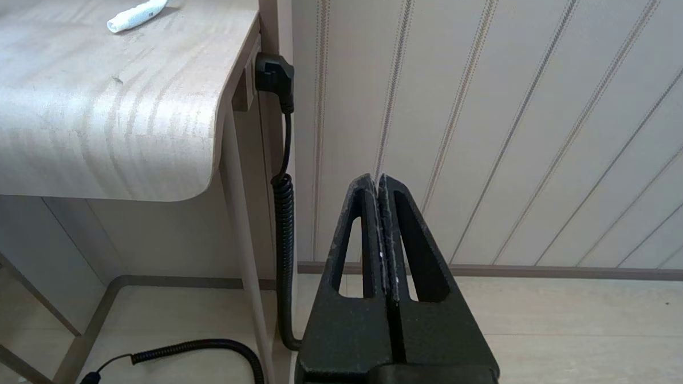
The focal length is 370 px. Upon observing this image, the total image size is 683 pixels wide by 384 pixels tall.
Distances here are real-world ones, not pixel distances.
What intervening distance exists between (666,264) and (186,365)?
1.315 metres

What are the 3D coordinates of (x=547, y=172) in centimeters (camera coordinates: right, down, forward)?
(42.8, -4.1, 75.7)

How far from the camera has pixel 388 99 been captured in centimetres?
62.5

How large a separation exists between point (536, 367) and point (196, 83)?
986 millimetres

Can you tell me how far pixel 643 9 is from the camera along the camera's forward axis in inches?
20.77

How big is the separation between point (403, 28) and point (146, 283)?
2.993 feet

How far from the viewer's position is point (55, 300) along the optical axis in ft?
2.559

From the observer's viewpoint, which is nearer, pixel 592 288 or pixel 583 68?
pixel 583 68

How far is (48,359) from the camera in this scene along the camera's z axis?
0.854m

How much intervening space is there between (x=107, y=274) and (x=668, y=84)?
1.279 m

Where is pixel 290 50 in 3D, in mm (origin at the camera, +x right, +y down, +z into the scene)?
(-66, -181, 471)

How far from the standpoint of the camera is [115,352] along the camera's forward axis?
87.3 cm

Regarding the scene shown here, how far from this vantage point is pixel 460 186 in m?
0.783

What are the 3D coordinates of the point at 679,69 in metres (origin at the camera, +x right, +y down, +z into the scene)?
(0.555, -0.201, 0.594)

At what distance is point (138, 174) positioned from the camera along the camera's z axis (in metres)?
0.254

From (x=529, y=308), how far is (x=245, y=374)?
75.6 centimetres

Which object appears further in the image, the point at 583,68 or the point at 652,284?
the point at 652,284

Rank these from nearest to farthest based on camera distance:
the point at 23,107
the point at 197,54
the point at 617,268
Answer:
the point at 23,107 → the point at 197,54 → the point at 617,268

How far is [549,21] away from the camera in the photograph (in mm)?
537

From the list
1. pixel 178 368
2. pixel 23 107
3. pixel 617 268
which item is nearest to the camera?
pixel 23 107

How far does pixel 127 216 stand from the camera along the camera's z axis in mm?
808

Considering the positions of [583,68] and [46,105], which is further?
[583,68]

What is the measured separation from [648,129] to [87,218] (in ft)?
3.829
